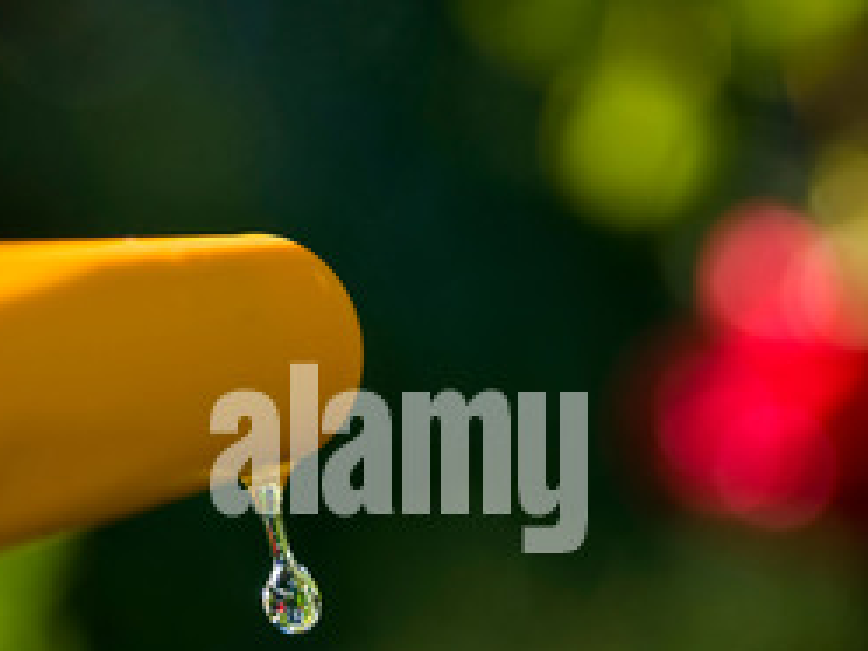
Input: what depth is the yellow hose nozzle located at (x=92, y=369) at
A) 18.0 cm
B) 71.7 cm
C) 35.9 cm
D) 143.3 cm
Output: A)
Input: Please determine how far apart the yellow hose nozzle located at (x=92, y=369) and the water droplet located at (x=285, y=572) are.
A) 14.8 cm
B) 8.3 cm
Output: B)
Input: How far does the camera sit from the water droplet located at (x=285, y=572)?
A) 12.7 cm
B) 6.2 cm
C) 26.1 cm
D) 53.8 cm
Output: C)
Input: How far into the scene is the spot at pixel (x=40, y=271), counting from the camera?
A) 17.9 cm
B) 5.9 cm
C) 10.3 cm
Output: A)
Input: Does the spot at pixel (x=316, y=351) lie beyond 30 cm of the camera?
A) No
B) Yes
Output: A)
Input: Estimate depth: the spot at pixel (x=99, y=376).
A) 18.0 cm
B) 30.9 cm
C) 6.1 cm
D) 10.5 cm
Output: A)
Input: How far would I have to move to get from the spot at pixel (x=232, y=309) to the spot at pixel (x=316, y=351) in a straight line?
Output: 0.8 cm
